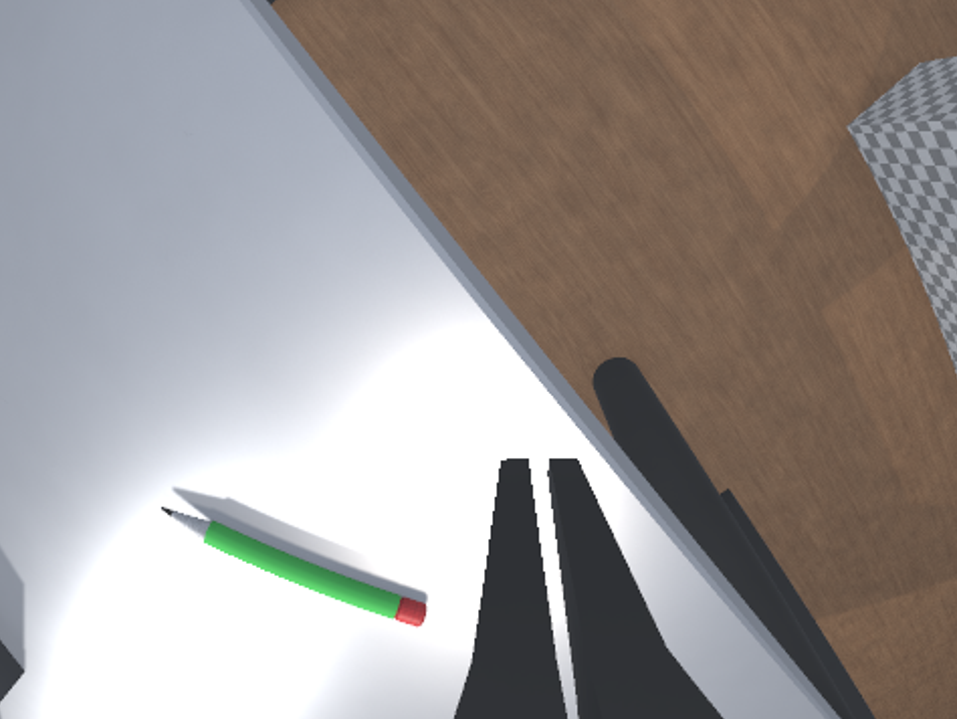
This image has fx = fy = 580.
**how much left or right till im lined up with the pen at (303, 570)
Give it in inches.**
left: 2.7 inches

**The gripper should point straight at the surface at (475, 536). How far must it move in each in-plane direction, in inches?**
left: 0.5 inches, down: 2.7 inches

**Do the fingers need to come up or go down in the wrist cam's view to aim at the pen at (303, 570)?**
down

